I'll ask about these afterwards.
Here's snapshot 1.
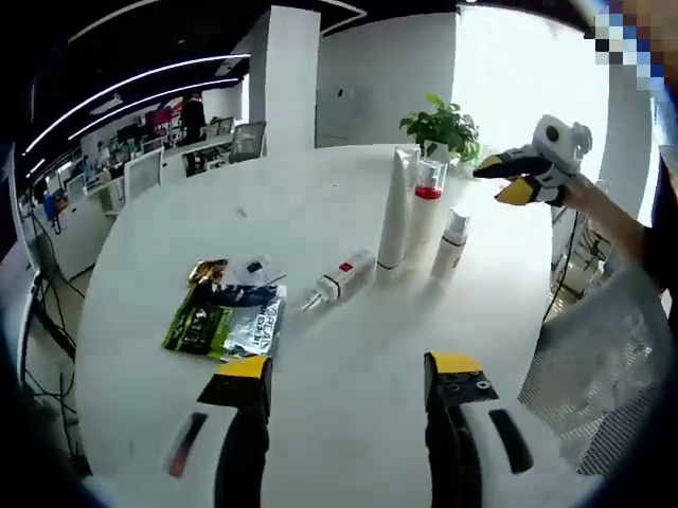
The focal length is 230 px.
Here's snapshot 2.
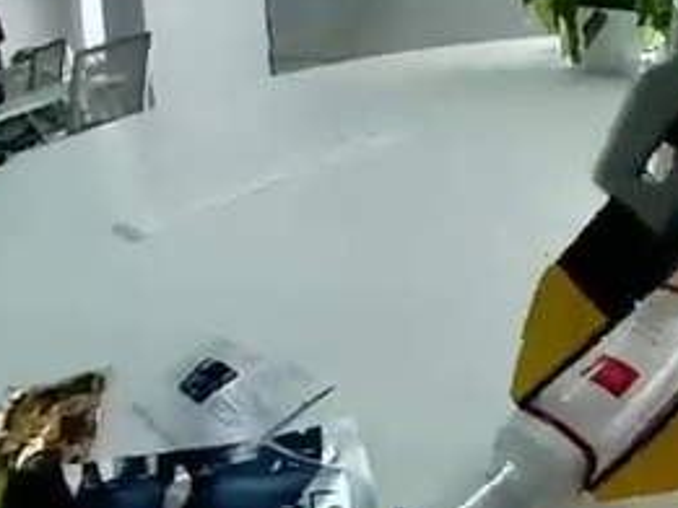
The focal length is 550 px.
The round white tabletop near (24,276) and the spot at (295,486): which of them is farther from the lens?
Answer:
Given the round white tabletop near (24,276) and the spot at (295,486), the farther one from the lens is the round white tabletop near (24,276).
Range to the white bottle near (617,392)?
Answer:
The distance from the camera to the white bottle near (617,392) comes out to 14.5 cm.
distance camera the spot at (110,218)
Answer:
Seen from the camera, the spot at (110,218) lies at a depth of 42.8 cm.
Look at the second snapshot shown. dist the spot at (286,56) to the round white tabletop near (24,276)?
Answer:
The distance separating the spot at (286,56) and the round white tabletop near (24,276) is roughly 362.9 cm.
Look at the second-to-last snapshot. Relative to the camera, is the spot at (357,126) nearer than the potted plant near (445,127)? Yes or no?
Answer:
No
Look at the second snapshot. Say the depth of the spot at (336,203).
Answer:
The picture puts the spot at (336,203) at a depth of 38.3 cm.
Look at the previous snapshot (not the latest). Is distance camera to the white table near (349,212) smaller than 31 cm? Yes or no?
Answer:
No
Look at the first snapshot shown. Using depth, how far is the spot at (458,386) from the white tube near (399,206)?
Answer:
Between the spot at (458,386) and the white tube near (399,206), the distance is 19.4 cm.
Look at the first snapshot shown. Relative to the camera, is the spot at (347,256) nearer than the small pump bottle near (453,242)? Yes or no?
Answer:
No
